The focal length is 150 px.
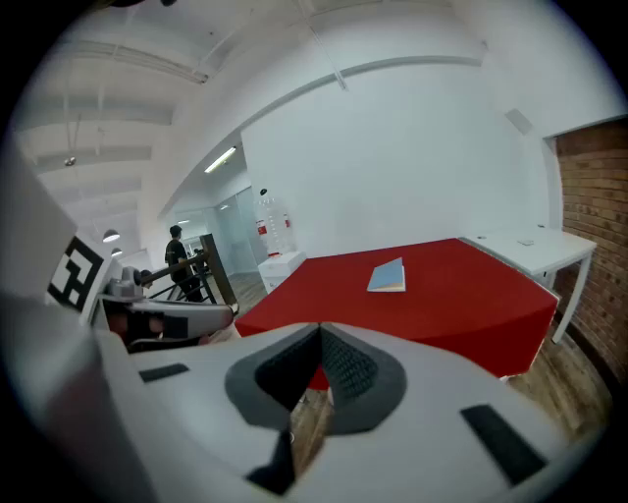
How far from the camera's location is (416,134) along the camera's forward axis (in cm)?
72.2

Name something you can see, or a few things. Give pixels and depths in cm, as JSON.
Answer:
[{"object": "notebook", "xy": [389, 276], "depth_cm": 57.8}]

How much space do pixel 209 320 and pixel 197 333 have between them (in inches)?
0.70

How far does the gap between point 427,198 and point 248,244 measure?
168.10 inches

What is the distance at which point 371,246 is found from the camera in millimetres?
1057

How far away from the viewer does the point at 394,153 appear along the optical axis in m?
0.819

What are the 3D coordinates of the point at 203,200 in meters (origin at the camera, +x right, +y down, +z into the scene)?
(-3.503, -1.524, 3.819)

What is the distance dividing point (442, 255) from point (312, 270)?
30.62 inches

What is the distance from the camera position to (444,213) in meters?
0.805

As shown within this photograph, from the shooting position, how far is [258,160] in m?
1.195

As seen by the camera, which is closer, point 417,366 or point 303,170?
point 417,366

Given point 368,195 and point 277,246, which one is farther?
point 277,246

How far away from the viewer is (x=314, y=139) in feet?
3.207

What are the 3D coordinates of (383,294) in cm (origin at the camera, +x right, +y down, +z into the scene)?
(25.6, 17.0, 52.9)

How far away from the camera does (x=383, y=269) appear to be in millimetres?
669

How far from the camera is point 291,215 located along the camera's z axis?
122.4 cm

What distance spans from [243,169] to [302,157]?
3.173 meters

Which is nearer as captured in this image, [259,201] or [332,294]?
[332,294]
